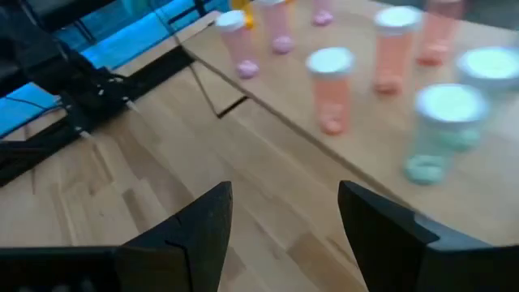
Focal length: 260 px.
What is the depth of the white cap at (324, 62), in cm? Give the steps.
Actual size ~ 3.0 cm
Edge pixels: (306, 62), (353, 62)
Size in the image = 353 - 306 = 47 px
Depth = focal length * actual size / size in the image = 260 * 3.0 / 47 = 16.6 cm
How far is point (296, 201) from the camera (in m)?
0.342
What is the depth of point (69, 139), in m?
0.534
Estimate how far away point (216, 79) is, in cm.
55.5
